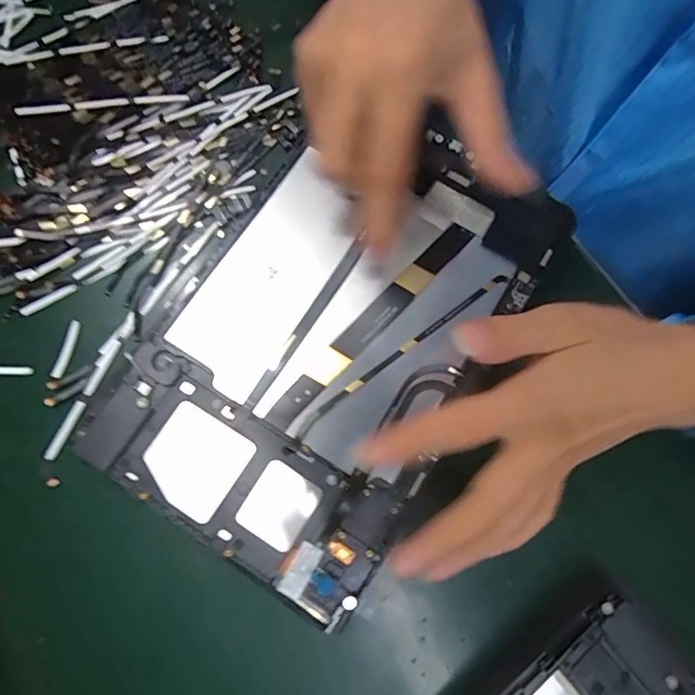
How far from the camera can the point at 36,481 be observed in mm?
246

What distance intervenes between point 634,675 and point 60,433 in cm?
28.8

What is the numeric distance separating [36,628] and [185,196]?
235mm

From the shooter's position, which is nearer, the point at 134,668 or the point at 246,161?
the point at 134,668

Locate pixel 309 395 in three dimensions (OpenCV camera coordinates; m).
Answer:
(-0.018, 0.023, 0.236)

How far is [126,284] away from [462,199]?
19.1 cm

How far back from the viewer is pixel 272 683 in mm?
229

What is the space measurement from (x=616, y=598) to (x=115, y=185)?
1.097ft

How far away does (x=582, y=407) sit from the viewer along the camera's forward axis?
0.679 feet

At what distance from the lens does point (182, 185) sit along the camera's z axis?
0.287 meters

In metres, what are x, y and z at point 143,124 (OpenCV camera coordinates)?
(-0.123, -0.135, 0.295)

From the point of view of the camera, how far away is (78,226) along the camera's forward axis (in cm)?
27.7

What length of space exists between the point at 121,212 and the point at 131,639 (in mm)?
224

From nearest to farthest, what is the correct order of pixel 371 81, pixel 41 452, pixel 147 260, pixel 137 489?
1. pixel 371 81
2. pixel 137 489
3. pixel 41 452
4. pixel 147 260

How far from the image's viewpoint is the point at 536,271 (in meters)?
0.255

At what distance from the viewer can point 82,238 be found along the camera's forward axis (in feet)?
0.910

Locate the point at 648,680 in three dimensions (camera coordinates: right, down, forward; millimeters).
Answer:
(128, 141, 208)

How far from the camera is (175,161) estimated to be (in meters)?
0.290

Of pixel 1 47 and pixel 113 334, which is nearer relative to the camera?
pixel 113 334

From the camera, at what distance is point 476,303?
0.819 ft

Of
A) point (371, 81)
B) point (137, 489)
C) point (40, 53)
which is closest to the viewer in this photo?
point (371, 81)

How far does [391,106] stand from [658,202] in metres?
0.187

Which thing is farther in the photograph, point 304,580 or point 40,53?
point 40,53
